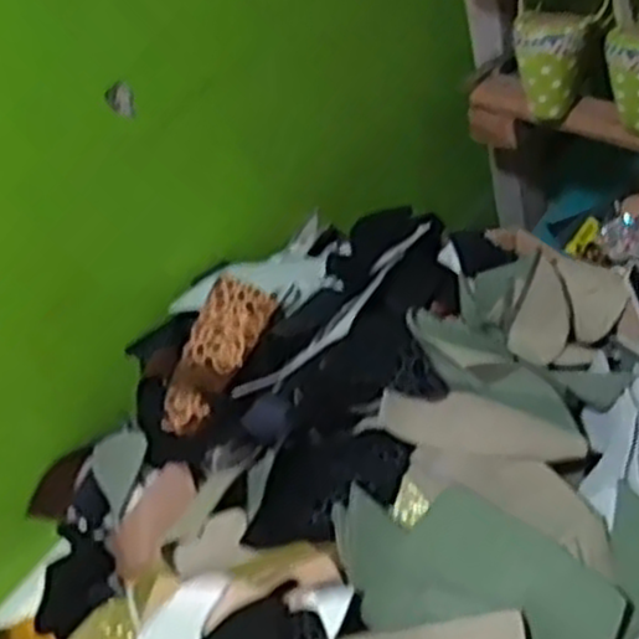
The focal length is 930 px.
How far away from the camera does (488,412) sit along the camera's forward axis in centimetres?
55.9

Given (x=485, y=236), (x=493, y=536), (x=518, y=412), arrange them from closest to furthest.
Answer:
1. (x=493, y=536)
2. (x=518, y=412)
3. (x=485, y=236)

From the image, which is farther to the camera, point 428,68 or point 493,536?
point 428,68

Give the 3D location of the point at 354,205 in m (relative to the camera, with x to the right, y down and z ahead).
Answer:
(0.038, -0.122, 0.989)

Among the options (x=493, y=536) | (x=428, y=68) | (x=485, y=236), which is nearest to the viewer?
(x=493, y=536)

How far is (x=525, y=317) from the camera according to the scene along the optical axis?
629 mm

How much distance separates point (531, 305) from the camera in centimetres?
62.7

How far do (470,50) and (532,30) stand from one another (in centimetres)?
20.7

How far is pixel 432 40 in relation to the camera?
3.038 ft

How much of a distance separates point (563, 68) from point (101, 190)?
37.4cm

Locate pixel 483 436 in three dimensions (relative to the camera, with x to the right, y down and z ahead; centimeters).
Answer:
(9.8, 6.9, 55.1)

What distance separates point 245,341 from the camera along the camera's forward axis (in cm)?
70.0

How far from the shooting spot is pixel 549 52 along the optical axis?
2.349ft

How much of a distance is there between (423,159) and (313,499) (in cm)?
51.9

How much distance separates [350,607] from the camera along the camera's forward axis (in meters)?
0.49

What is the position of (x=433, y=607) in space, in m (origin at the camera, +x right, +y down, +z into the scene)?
(0.061, 0.149, 0.498)

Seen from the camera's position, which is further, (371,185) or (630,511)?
(371,185)

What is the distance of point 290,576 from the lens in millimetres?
501

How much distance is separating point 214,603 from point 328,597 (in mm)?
78

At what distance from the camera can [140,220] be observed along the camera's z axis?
2.465ft

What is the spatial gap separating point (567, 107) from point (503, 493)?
37.3 cm

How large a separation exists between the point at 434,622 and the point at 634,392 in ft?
0.56
